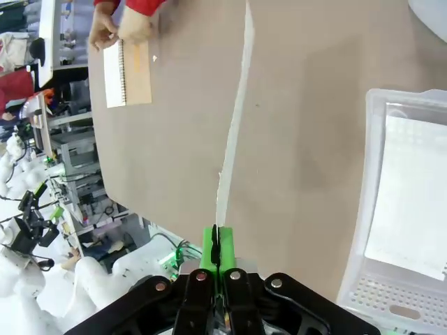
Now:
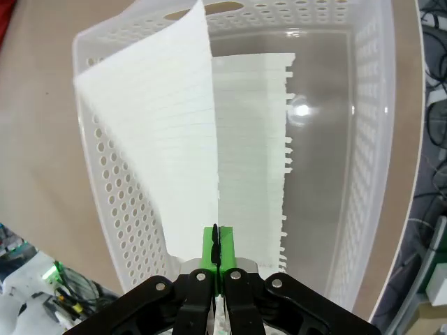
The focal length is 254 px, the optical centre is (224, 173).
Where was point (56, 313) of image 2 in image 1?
hidden
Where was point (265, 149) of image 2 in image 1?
out of view
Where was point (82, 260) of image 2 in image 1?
[251, 255]
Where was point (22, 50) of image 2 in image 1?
[214, 54]
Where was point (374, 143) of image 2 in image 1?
out of view
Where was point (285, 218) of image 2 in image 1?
out of view
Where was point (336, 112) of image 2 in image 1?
out of view
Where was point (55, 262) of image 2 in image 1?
[175, 249]
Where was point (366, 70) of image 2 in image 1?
out of view
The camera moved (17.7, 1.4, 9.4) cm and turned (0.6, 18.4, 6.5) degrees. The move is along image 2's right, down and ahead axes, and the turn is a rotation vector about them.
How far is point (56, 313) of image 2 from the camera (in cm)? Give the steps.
Match in image 1: hidden, so can't triangulate
Depth by eye ≈ 91.5 cm
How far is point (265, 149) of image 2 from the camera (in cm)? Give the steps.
Match in image 1: out of view, so can't triangulate
Depth by eye ≈ 20.4 cm
